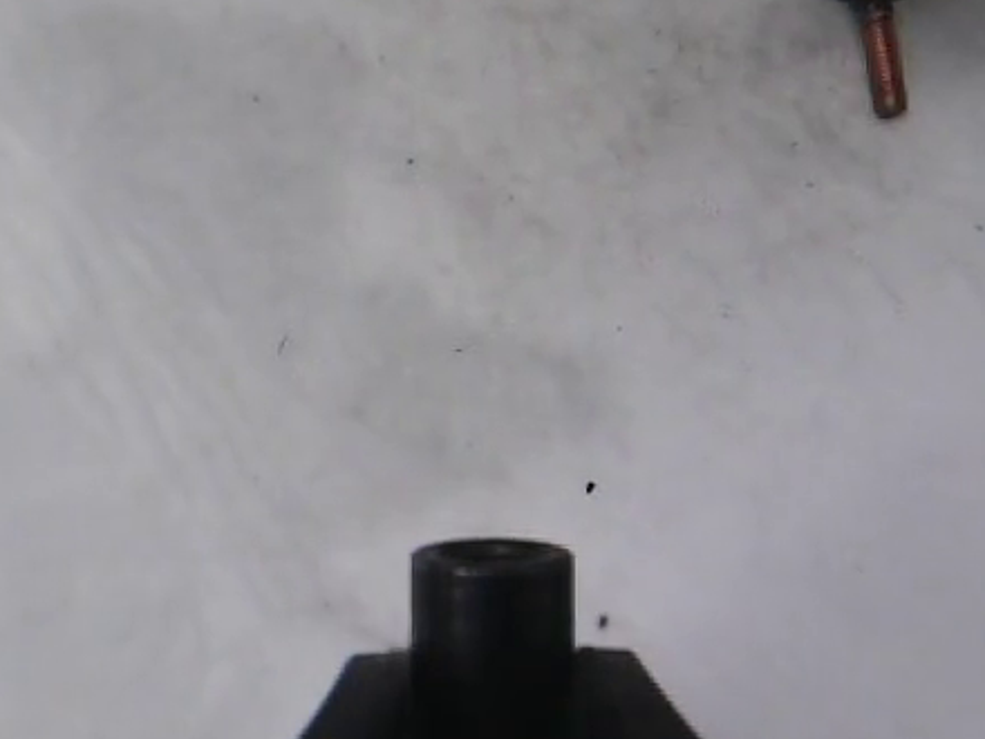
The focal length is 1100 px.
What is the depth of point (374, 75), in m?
0.313
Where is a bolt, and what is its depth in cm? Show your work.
Location: (878, 21)
Endpoints: (875, 2), (892, 117)
Apparent size = sqrt((892 - 875)**2 + (117 - 2)**2) = 116 px
Real size ~ 3.6 cm
Depth = focal length * real size / apparent size = 1100 * 3.6 / 116 = 34.1 cm
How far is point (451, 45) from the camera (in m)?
0.319
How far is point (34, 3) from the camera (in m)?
0.300
